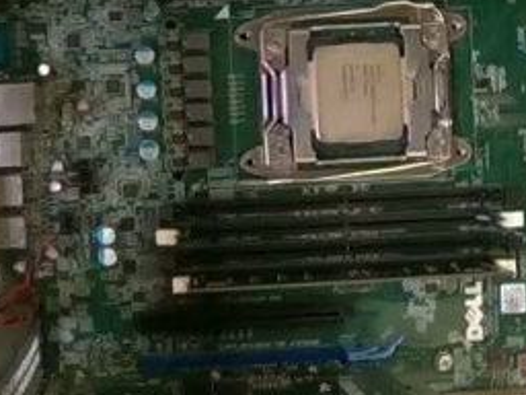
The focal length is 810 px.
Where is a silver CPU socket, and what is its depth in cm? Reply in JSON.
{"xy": [352, 77], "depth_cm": 35.1}
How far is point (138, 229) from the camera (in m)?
0.359
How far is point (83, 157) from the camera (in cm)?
35.8
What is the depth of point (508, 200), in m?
0.355
